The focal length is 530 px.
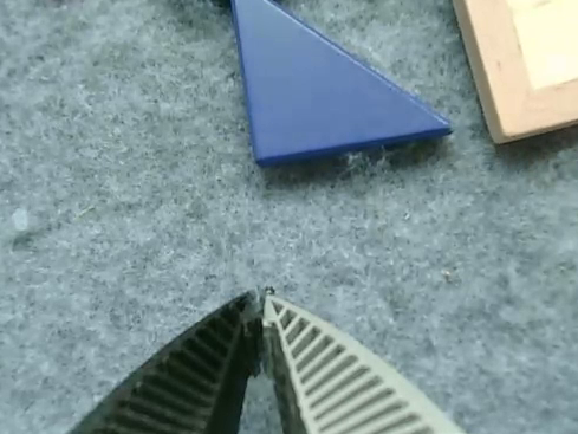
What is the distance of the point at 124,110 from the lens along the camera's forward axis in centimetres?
14.1

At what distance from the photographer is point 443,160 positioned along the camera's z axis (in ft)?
0.435

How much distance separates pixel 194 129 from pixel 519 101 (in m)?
0.079

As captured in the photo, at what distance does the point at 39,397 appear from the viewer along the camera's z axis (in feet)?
0.454

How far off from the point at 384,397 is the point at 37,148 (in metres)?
0.110

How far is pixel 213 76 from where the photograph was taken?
0.140 metres

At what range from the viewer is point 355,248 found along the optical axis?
0.437 ft

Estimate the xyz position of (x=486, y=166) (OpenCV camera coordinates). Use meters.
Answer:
(0.048, -0.012, 0.131)

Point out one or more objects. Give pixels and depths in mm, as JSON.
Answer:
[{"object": "medium triangle", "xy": [310, 90], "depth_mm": 127}]

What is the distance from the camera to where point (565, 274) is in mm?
128

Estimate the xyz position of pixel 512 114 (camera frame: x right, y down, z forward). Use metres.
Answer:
(0.051, -0.023, 0.123)

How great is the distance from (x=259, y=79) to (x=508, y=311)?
0.082 m

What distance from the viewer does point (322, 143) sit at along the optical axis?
0.126 meters

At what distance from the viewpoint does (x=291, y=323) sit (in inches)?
4.51

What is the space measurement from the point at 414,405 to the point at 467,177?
0.212 ft
